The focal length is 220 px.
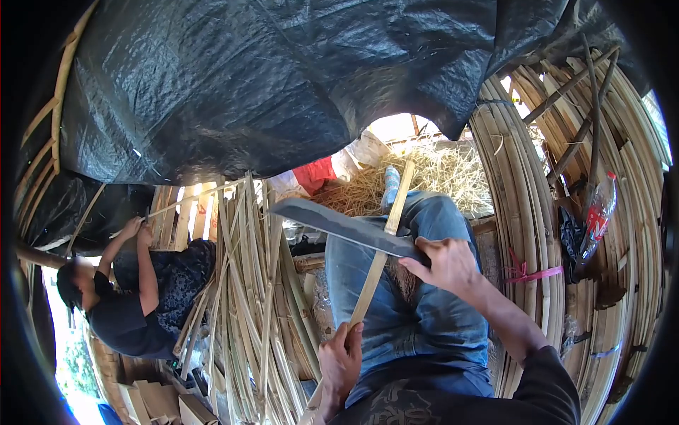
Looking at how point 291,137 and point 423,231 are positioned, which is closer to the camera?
point 423,231

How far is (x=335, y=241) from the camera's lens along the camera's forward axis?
585 mm

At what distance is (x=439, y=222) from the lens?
1.657ft

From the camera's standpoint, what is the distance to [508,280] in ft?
1.349

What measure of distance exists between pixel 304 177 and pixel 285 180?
9.9 centimetres

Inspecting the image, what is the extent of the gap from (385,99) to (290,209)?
554 mm

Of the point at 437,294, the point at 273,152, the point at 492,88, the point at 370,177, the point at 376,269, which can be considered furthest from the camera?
the point at 370,177

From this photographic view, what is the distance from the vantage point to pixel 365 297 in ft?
1.202

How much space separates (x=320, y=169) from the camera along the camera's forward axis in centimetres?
97.1

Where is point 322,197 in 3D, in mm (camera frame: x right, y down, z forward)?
(-129, -128, 1243)

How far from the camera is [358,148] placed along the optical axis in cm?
103.8

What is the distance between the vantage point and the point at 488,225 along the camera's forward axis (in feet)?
1.754

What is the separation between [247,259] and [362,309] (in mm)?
539

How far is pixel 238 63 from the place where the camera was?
1.220 feet

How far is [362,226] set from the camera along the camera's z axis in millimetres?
360

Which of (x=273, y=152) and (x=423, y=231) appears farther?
(x=273, y=152)

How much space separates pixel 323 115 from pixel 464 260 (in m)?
0.562

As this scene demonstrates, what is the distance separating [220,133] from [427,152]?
38.25 inches

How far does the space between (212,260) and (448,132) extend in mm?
1073

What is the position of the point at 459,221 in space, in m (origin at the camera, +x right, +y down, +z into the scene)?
(0.284, 0.006, 0.487)

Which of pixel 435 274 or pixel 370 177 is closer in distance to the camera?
pixel 435 274

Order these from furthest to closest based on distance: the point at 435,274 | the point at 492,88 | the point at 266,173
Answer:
1. the point at 266,173
2. the point at 492,88
3. the point at 435,274

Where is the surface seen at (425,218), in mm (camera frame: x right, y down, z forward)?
(213, -3, 551)
